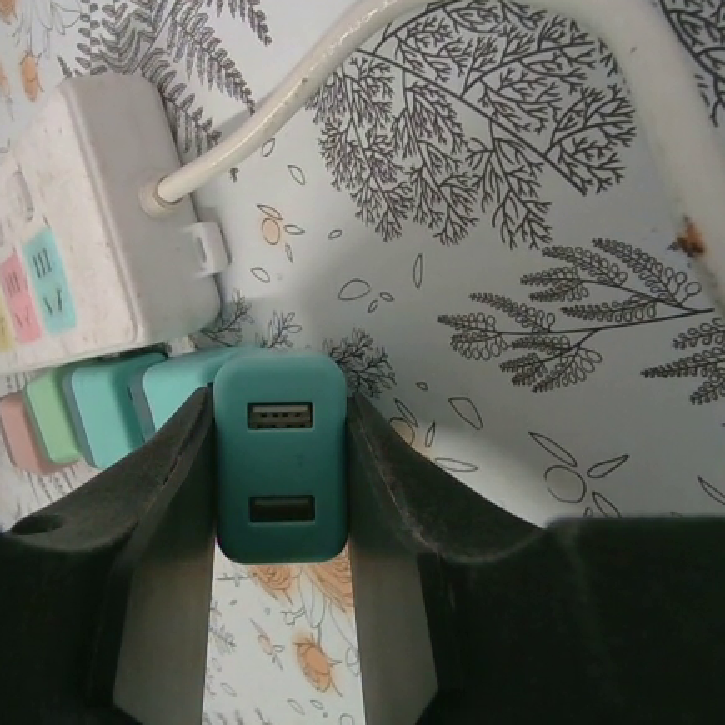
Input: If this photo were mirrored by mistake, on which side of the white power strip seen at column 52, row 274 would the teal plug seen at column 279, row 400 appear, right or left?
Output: Left.
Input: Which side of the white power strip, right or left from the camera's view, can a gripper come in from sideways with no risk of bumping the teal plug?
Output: Left.
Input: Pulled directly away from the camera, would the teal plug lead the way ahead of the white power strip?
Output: No.
